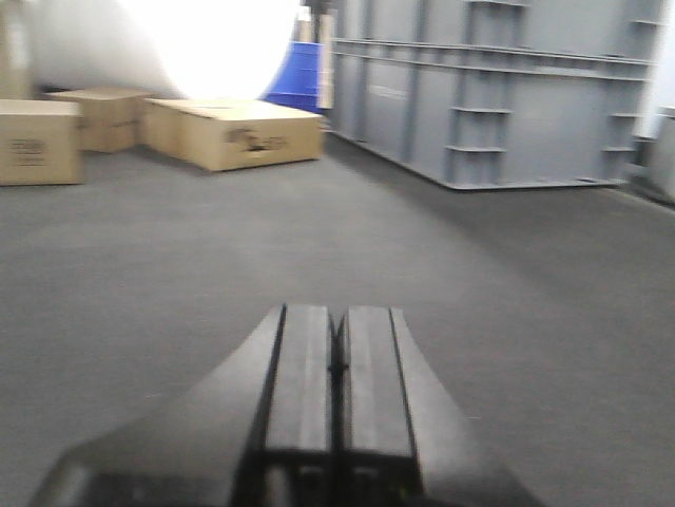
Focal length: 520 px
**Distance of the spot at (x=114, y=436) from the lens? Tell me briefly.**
Estimated at 68 mm.

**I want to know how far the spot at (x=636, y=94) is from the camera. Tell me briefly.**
Roughly 885 mm.

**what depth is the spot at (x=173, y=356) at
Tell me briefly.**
Depth: 385 mm.

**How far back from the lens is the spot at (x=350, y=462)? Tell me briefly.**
The depth is 71 mm.

